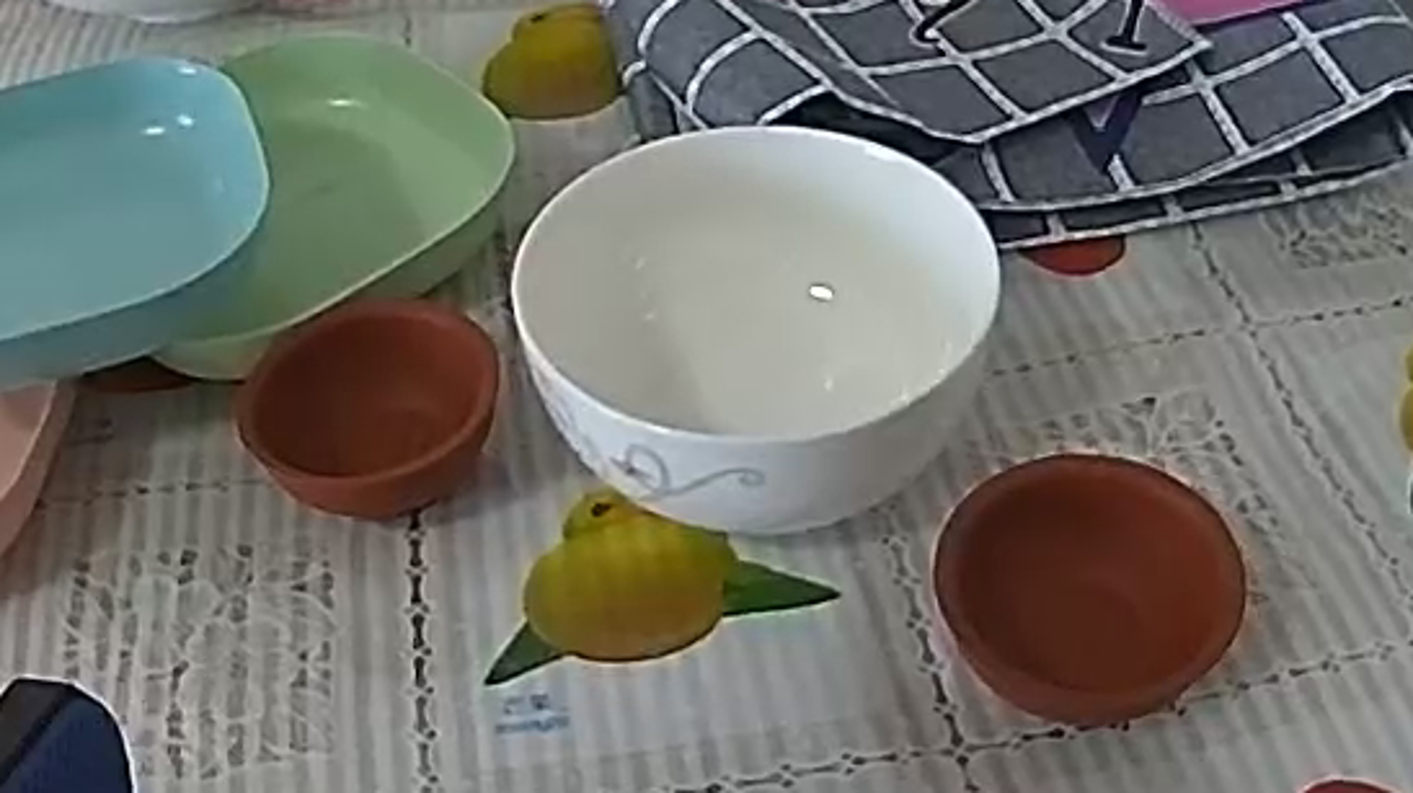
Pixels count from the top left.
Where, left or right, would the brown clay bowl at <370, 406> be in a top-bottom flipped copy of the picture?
Left
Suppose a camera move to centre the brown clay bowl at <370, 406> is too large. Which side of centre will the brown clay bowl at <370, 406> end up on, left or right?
Right
